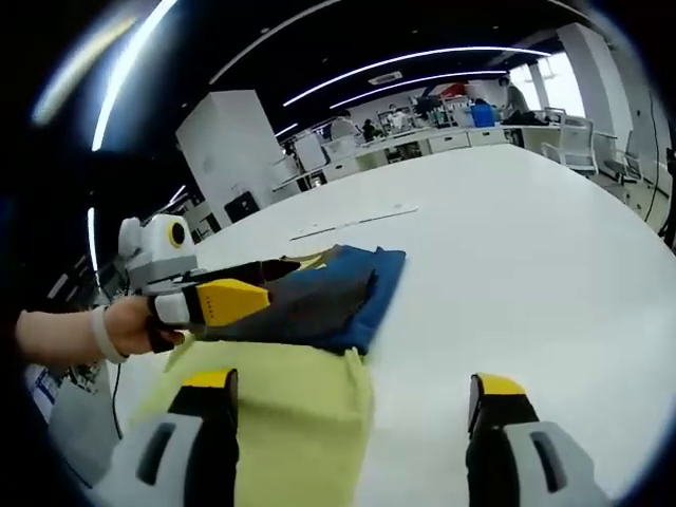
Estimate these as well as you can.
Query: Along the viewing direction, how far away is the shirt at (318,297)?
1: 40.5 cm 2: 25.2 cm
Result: 2: 25.2 cm
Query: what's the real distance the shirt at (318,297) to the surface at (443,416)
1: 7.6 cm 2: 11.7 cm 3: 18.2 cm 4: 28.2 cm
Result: 3: 18.2 cm
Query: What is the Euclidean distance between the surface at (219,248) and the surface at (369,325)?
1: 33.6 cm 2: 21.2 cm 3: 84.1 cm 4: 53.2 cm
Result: 3: 84.1 cm
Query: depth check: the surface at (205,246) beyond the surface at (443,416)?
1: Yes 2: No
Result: 1: Yes
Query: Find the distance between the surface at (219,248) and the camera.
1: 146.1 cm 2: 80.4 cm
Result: 2: 80.4 cm
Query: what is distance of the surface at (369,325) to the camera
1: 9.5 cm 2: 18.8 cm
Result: 2: 18.8 cm
